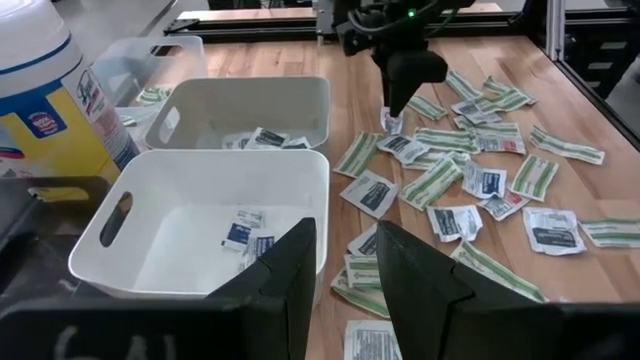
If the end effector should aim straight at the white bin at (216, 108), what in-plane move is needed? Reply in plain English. The in-plane displacement between the gripper axis and the white bin at (216, 108) amounts to 0.155 m left and 0.000 m up.
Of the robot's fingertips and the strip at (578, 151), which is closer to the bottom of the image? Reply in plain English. The robot's fingertips are closer to the bottom edge than the strip at (578, 151).
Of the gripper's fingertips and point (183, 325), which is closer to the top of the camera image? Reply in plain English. The gripper's fingertips are closer to the top edge than point (183, 325).
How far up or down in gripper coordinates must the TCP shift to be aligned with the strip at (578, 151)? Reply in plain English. For the arm to point straight at the strip at (578, 151), its up/down shift in the gripper's own frame is 0.046 m down.
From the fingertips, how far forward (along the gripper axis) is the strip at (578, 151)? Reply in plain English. Measured along the approach axis, the fingertips are short of the strip at (578, 151) by 0.303 m.
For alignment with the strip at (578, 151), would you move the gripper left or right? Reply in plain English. In the photo, the strip at (578, 151) is found to the right of the gripper.
